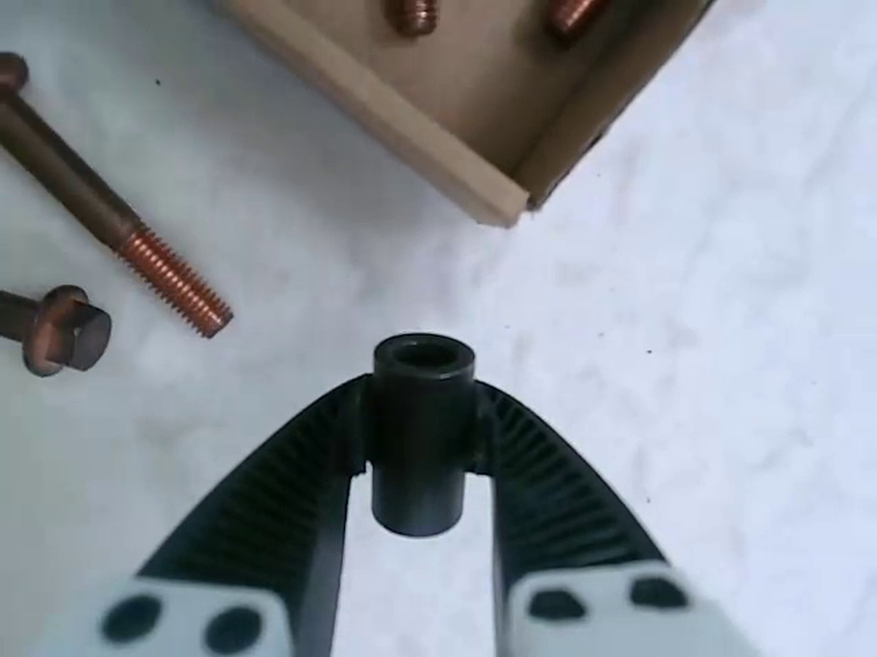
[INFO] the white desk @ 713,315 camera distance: 15.6 cm
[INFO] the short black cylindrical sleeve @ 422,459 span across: 1.8 cm
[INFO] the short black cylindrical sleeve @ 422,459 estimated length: 3.9 cm
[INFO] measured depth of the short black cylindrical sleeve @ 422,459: 11.3 cm
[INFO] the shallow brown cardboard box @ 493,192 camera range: 10.1 cm
